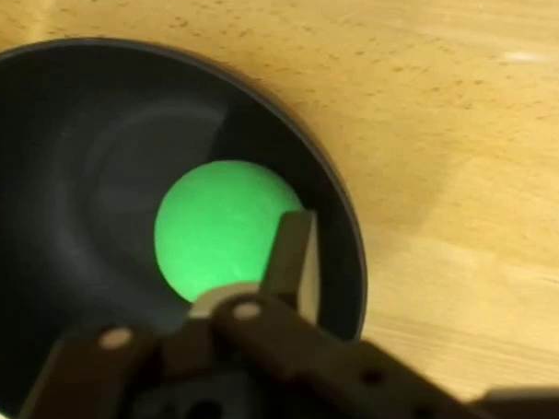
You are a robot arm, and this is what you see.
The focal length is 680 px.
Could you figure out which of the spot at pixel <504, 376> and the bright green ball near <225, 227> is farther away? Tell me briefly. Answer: The spot at pixel <504, 376> is farther.
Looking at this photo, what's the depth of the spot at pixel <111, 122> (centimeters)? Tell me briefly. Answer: The camera is 32.0 cm from the spot at pixel <111, 122>.
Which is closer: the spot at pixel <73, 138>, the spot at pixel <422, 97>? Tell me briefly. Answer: It looks like the spot at pixel <422, 97> is nearer.
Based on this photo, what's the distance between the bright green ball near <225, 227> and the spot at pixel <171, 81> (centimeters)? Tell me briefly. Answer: 7.2 cm
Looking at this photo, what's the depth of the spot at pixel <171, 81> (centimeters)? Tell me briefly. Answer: Roughly 29.7 cm.
